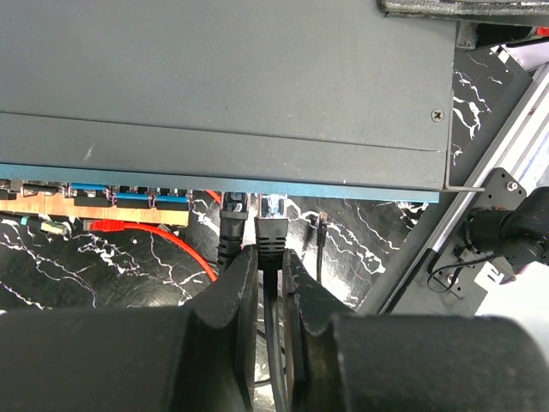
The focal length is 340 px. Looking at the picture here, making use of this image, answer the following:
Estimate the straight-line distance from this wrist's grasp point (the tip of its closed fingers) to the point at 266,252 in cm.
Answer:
1.2

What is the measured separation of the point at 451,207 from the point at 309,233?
23.0cm

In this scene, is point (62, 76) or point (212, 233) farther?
point (212, 233)

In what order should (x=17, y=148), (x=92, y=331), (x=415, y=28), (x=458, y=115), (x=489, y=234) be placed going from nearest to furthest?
(x=92, y=331), (x=17, y=148), (x=415, y=28), (x=489, y=234), (x=458, y=115)

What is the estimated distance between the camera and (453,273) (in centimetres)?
48.2

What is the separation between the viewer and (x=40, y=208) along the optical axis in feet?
1.202

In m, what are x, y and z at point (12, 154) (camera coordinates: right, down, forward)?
(-0.083, -0.017, 0.105)

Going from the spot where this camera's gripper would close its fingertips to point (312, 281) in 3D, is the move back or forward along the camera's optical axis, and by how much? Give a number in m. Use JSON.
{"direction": "back", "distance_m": 0.051}

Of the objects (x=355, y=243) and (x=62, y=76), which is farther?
(x=355, y=243)

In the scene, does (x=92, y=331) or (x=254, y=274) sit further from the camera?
(x=254, y=274)

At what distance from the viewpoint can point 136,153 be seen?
113 millimetres

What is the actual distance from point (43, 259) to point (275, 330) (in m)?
0.357

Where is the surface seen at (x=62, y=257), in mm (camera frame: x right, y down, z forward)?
(-245, 55, 380)

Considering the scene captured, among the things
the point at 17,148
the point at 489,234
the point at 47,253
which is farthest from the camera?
the point at 489,234

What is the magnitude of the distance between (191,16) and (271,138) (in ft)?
0.162

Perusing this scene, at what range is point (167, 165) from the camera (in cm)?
11.5

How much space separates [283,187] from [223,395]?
0.253 ft

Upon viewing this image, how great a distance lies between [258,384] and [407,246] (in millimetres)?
279

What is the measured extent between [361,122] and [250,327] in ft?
0.279

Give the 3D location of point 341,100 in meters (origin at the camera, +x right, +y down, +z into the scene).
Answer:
(0.025, -0.041, 0.126)

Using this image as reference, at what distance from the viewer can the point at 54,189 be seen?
114mm

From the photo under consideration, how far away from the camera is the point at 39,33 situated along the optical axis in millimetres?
104

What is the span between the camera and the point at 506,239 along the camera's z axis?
0.407 metres

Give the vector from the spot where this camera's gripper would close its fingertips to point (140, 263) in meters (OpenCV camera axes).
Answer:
(-0.160, 0.046, 0.249)

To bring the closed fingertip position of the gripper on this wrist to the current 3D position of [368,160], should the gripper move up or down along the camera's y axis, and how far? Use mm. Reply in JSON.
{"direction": "up", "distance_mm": 38}

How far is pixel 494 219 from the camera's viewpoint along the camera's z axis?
1.466 feet

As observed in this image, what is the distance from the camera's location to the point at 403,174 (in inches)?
5.23
